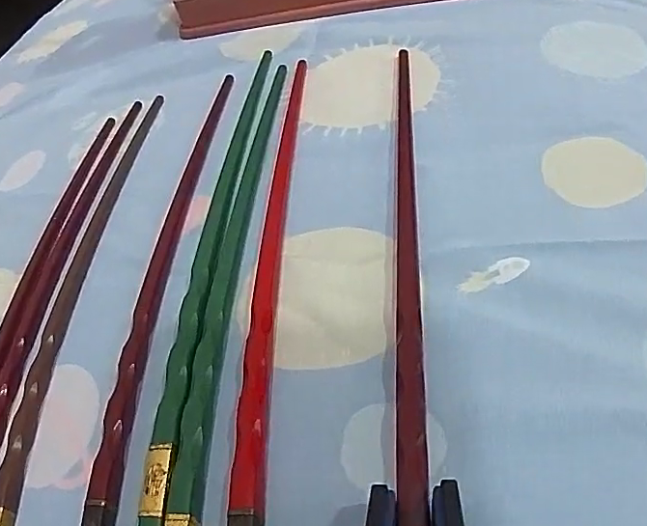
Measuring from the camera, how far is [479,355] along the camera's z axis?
0.470ft

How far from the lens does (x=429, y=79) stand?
232 mm

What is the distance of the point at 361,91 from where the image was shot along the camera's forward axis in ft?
0.776

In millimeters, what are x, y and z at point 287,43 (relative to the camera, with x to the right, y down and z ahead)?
(-20, -109, 284)

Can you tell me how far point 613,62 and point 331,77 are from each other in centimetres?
11.7

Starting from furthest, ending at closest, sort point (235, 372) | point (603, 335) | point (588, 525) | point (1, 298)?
point (1, 298) → point (235, 372) → point (603, 335) → point (588, 525)

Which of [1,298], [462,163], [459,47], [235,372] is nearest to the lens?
[235,372]

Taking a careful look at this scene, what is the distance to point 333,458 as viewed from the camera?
13.5cm

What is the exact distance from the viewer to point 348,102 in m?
0.233

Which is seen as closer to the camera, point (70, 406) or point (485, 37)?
point (70, 406)

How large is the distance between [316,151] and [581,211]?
97 mm

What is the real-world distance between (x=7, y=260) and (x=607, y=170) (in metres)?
0.233

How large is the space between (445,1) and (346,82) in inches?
3.26

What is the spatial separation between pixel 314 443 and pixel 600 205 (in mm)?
108

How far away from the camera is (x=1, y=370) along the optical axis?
186 millimetres

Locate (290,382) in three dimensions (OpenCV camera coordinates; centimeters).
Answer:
(-0.9, 3.1, 15.3)

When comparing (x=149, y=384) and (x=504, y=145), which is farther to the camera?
(x=504, y=145)

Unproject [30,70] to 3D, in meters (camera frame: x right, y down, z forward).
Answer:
(-0.218, -0.147, 0.389)

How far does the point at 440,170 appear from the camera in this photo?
193mm

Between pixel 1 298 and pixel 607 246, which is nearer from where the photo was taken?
pixel 607 246

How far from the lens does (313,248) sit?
0.599ft

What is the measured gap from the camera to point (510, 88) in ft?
0.707

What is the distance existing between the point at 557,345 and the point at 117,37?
0.353 meters
